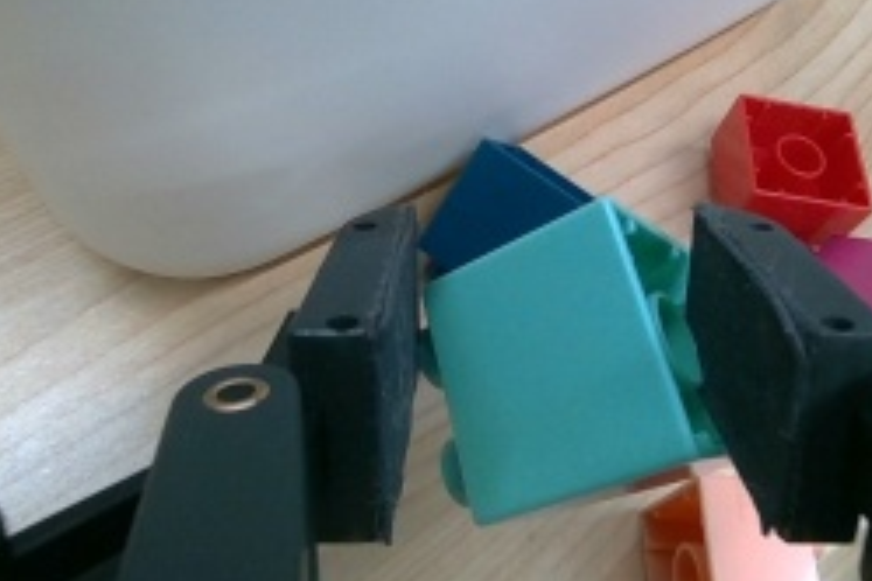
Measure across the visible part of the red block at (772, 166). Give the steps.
Physical span ≈ 3.8 cm
Edge pixels: (712, 155), (867, 185)
Apparent span = √((867 − 712)² + (185 − 155)²) = 158 px
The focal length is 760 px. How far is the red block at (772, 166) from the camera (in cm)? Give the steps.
Depth = focal length × physical span / apparent span = 760 × 3.8 / 158 = 18.3 cm
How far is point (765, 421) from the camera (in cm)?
8.0
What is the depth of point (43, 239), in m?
0.168
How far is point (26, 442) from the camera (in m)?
0.146
